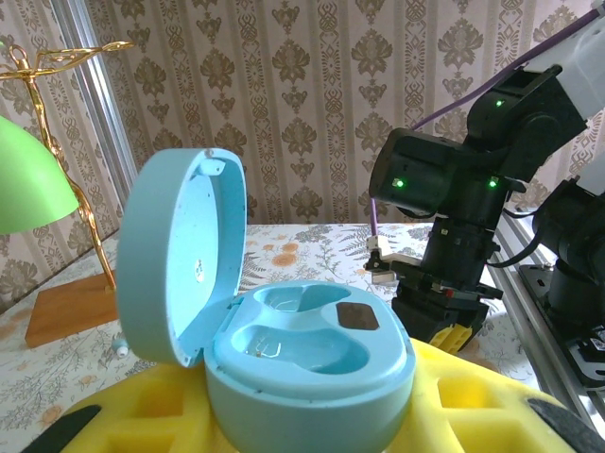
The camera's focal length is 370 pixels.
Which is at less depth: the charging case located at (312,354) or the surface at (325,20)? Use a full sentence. When the charging case located at (312,354) and the surface at (325,20) are compared by distance to the camera, the closer is the charging case located at (312,354).
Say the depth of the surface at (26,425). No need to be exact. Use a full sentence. The surface at (26,425) is at a depth of 36cm.
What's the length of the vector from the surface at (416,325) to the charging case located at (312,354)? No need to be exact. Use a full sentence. Measured in 3D, the distance from the surface at (416,325) to the charging case located at (312,354) is 30cm.
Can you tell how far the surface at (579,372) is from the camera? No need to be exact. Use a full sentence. The surface at (579,372) is at a depth of 35cm.
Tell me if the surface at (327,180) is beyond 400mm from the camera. yes
